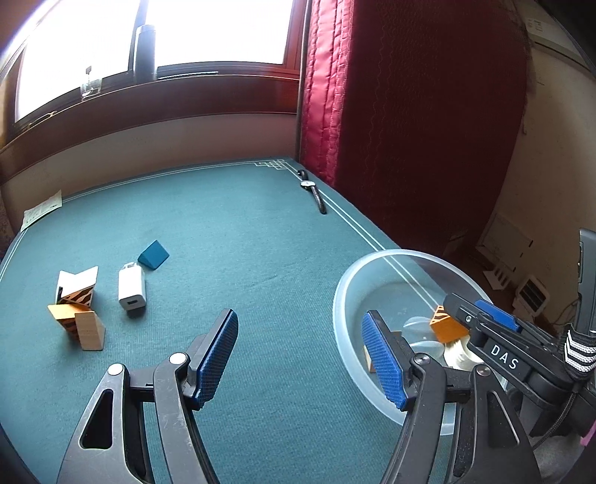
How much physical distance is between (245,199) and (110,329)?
0.976 feet

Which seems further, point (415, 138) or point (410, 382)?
point (415, 138)

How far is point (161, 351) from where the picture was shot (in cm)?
16.7

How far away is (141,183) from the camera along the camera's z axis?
0.406 meters

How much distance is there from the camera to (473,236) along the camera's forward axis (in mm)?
1283

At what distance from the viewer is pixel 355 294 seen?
0.237 meters

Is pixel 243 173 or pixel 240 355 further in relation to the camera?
pixel 243 173

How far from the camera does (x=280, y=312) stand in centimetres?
22.4

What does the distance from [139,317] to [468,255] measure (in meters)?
2.056

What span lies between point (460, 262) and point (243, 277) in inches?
67.47

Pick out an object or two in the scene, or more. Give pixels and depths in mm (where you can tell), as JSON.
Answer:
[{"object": "striped white block", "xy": [76, 285]}, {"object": "red curtain", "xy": [391, 112], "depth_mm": 405}, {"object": "blue wedge", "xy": [154, 254], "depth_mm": 243}, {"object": "tabletop", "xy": [261, 261], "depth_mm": 278}, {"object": "white charger", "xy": [131, 287], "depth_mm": 189}, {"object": "striped orange block", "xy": [65, 317]}]

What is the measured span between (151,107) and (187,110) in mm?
99

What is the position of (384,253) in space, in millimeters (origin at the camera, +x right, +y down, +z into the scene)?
(106, 2, 266)

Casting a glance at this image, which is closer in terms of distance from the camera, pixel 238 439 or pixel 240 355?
pixel 238 439

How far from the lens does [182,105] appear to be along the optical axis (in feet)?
1.417

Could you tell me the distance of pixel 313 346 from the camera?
0.199m

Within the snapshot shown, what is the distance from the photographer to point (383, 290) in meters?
0.262

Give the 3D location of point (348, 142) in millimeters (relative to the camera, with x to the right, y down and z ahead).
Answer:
(103, -226, 423)
